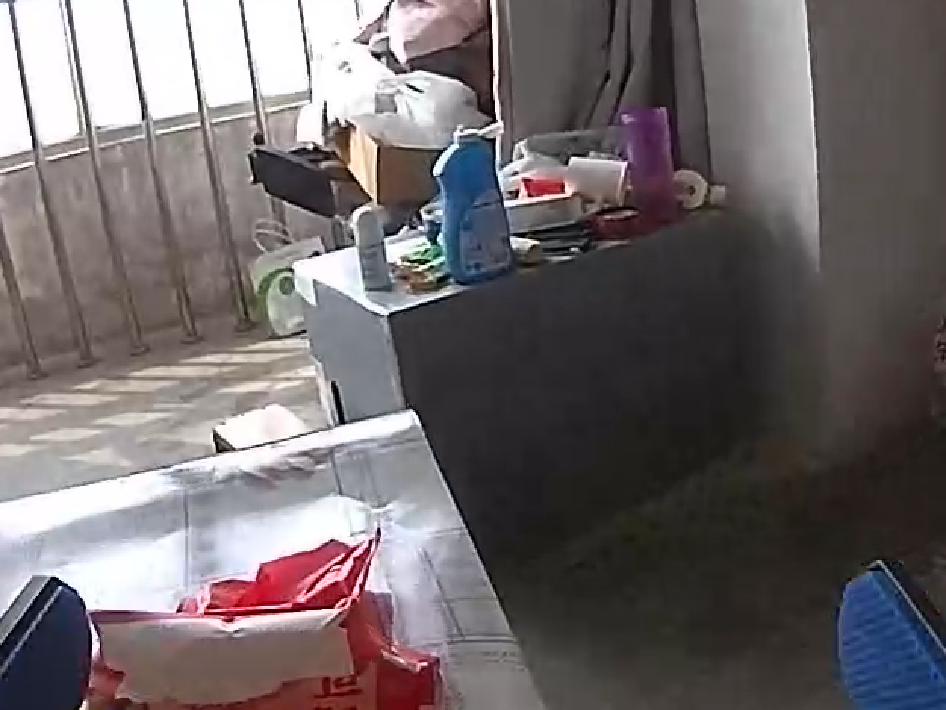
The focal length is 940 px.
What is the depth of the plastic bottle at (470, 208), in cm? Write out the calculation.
Actual size ~ 19.1 cm
Opposite edges: (461, 132), (480, 281)
Apparent size = sqrt((480 - 461)**2 + (281 - 132)**2) = 150 px
Depth = focal length * actual size / apparent size = 940 * 19.1 / 150 = 119.7 cm
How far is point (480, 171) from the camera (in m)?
1.15
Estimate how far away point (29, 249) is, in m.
2.29
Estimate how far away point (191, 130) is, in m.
2.35
